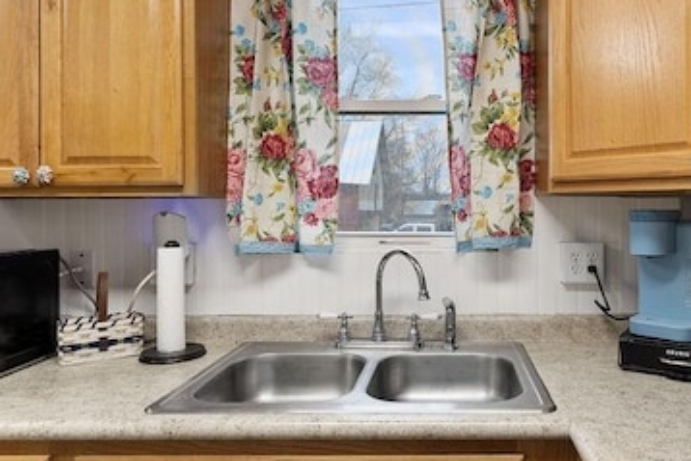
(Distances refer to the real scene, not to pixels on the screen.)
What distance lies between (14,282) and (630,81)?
160 cm

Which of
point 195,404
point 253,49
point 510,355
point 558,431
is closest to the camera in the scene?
point 558,431

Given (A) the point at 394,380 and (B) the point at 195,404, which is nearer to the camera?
(B) the point at 195,404

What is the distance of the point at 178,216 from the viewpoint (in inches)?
74.5

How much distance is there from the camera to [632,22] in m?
1.18

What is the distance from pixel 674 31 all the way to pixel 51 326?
1776 millimetres

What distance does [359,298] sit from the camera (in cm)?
187

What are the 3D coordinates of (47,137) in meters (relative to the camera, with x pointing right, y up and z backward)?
(-0.75, 0.24, -1.66)

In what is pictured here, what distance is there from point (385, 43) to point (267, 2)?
0.38 meters

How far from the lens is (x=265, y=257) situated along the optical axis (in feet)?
6.31

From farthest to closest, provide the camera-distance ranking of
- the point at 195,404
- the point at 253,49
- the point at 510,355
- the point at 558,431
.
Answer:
the point at 253,49, the point at 510,355, the point at 195,404, the point at 558,431

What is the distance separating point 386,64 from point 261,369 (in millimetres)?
1020

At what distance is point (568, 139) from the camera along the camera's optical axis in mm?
1351

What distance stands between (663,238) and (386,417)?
791 mm

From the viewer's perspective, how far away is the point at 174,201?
6.49ft

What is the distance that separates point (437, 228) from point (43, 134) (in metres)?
1.10

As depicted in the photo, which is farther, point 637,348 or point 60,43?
point 60,43

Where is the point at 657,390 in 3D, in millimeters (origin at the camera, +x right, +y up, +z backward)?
(687, -355, -1191)

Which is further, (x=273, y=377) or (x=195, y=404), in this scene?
(x=273, y=377)

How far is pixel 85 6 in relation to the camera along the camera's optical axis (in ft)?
5.34

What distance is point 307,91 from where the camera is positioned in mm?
1827

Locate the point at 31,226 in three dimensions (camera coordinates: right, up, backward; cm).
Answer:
(-97, 1, -206)

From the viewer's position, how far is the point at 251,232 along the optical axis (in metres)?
1.85
